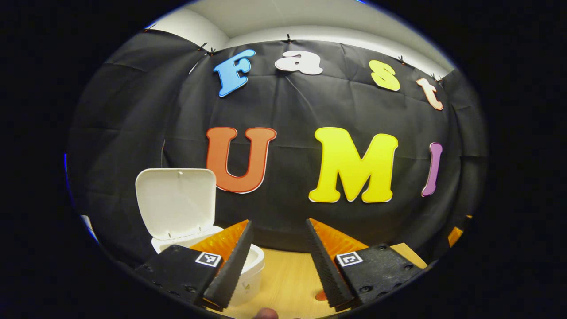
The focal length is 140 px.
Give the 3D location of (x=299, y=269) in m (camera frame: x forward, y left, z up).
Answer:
(0.413, -0.066, -0.485)

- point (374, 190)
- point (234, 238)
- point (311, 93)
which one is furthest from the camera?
point (311, 93)

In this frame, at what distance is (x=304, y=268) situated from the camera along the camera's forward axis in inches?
16.55

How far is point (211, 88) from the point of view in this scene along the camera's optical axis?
578mm

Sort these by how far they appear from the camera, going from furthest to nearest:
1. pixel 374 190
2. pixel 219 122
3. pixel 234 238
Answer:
1. pixel 219 122
2. pixel 374 190
3. pixel 234 238

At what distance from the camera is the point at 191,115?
0.547m

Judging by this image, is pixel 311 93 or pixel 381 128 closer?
pixel 381 128

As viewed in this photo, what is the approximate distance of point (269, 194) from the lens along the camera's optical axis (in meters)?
0.501

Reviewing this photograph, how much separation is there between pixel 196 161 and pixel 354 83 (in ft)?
2.575

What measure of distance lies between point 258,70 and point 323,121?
0.445 m

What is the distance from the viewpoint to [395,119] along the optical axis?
0.419 m

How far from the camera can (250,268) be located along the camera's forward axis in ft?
0.576

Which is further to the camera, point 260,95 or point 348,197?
point 260,95

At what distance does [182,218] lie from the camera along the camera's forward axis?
23.1 cm

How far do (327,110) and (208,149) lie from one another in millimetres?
510

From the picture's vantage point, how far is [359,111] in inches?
17.76

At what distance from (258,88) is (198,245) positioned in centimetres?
64.9

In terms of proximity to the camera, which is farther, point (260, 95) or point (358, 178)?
point (260, 95)

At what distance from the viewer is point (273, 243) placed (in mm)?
508

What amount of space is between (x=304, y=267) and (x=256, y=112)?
752 mm

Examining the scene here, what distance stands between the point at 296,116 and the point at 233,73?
1.482 feet

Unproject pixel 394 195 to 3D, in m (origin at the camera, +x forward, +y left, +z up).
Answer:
(0.404, -0.422, -0.138)

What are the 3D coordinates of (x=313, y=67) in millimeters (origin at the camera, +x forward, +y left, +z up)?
(499, -140, 497)
